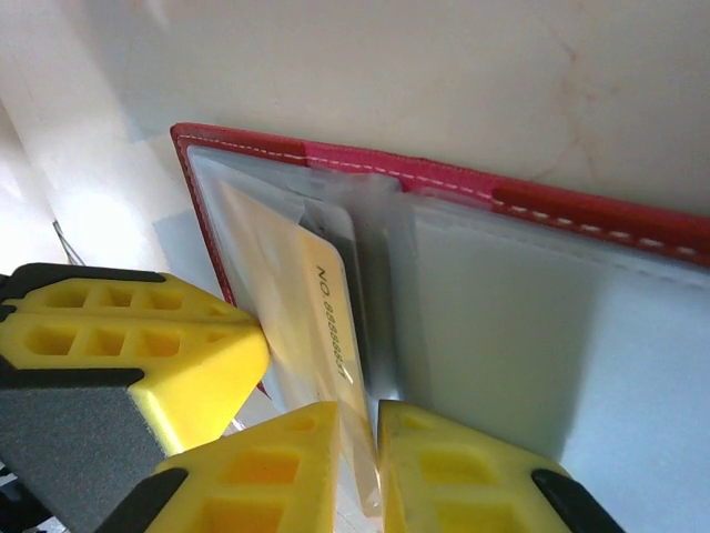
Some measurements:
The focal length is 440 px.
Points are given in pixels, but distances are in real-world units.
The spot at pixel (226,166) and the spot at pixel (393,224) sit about 47 millimetres from each other.
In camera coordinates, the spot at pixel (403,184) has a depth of 71 millimetres.
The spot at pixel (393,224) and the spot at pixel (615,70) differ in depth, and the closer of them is the spot at pixel (615,70).
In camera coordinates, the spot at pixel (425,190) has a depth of 68 millimetres.
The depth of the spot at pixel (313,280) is 80 millimetres.
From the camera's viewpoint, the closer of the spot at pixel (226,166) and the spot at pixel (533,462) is the spot at pixel (533,462).
